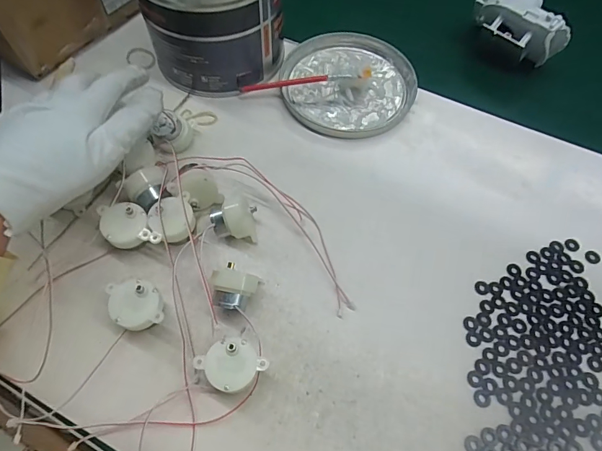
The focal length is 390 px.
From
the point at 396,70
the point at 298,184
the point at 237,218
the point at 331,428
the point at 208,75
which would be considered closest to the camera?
the point at 331,428

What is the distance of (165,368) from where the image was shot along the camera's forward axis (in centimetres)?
25.7

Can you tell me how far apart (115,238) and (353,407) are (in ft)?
0.655

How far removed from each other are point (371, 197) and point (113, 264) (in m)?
0.207

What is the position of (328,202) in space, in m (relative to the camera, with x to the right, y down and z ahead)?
(0.022, -0.019, 0.318)

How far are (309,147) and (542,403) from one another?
256 mm

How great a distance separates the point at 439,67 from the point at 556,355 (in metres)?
0.326

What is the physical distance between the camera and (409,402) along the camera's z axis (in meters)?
0.252

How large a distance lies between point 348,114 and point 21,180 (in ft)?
0.865

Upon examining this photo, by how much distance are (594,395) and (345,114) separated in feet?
0.941

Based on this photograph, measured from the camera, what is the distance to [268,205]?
321 millimetres

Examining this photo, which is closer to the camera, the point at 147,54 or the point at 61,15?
the point at 61,15

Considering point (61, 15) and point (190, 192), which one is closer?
point (190, 192)

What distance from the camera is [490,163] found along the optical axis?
1.118ft

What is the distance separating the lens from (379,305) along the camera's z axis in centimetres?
28.0

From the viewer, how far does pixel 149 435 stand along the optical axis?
0.767 ft

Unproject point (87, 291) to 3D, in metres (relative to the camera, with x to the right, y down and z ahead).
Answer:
(-0.153, 0.047, 0.279)

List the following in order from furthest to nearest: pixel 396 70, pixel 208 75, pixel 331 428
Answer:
1. pixel 396 70
2. pixel 208 75
3. pixel 331 428

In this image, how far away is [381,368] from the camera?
262mm

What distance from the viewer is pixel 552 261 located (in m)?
0.300

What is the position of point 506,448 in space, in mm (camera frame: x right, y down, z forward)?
(127, 138, 240)

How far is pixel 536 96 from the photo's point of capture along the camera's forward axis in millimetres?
422

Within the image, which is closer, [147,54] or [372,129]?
[372,129]
